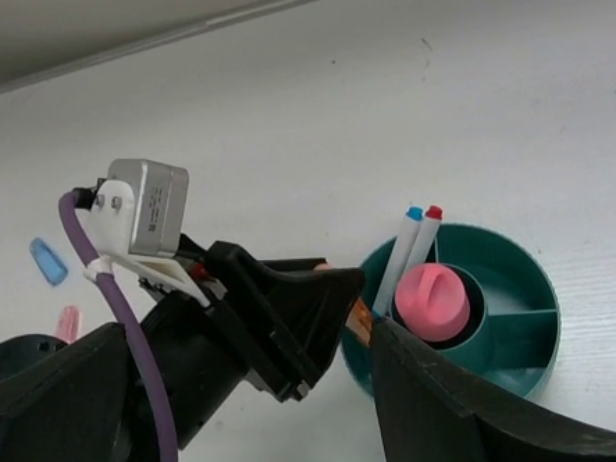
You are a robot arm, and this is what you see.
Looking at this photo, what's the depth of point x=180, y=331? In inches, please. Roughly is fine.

11

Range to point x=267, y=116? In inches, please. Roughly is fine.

26

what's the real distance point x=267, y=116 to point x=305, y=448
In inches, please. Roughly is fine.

15

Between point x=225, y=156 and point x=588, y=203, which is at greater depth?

point x=225, y=156

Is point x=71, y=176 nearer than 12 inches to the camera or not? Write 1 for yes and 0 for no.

0

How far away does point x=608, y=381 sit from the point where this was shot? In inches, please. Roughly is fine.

17

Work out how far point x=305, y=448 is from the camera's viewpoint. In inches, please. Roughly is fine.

18

